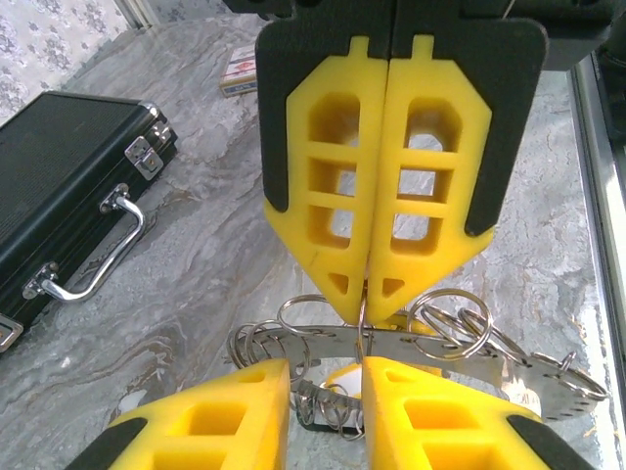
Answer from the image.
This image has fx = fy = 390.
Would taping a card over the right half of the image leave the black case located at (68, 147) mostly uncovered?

yes

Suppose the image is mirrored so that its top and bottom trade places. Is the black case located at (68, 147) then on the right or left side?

left

